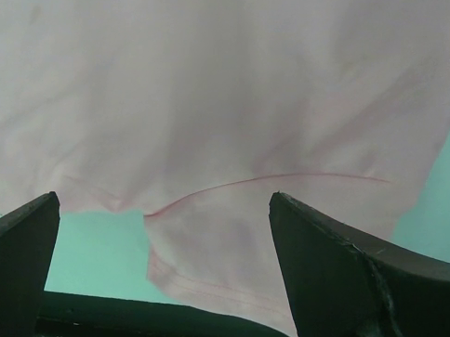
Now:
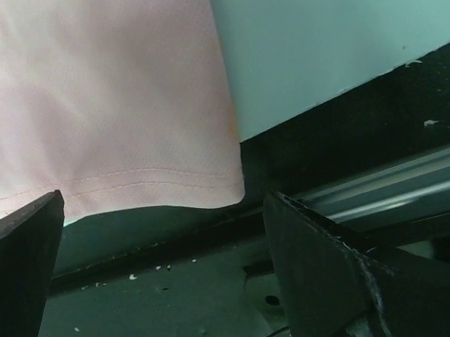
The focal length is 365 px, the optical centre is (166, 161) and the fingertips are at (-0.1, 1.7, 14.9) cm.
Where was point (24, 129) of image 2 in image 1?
[226, 244]
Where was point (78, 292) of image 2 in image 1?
out of view
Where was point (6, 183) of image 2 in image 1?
[199, 272]
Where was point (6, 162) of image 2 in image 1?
[205, 259]
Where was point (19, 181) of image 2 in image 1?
[209, 276]
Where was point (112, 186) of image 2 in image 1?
[260, 306]
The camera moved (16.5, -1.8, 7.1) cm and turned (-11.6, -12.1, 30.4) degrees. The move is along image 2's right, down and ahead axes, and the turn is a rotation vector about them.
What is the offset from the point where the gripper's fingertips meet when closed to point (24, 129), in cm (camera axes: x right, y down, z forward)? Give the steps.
Same point in image 1: (226, 244)
Lens distortion: small
With the camera's turn undone = (226, 244) rotated by (11.6, 12.1, -30.4) degrees = (321, 110)
Disparity in x = 321 - 24 = 297 px
Pixels from centre = 321 - 166 = 155 px
Depth = (focal length * move right - pixels from centre * move ahead) / disparity = (365 * 16.5 - 155 * 7.1) / 297 = (6022.5 - 1100.5) / 297 = 4922 / 297 = 16.6 cm
Right of the camera = (x - centre x) * depth / focal length = (24 - 166) * 16.6 / 365 = -6.5 cm
Down from the camera = (y - centre y) * depth / focal length = (129 - 161) * 16.6 / 365 = -1.5 cm
Offset = (right, down, depth) - fingertips = (-6.5, -1.5, 16.6) - (-0.1, 1.7, 14.9) = (-6.4, -3.2, 1.7) cm
Between the fingers? no
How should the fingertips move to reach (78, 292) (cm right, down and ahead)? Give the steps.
Same point in image 1: out of view, so can't triangulate
Estimated depth ~ 23.0 cm
Right of the camera ~ -5.6 cm
Down from the camera ~ 8.4 cm
Offset = (right, down, depth) - fingertips = (-5.6, 8.4, 23.0) - (-0.1, 1.7, 14.9) = (-5.5, 6.7, 8.1) cm
Between the fingers? no
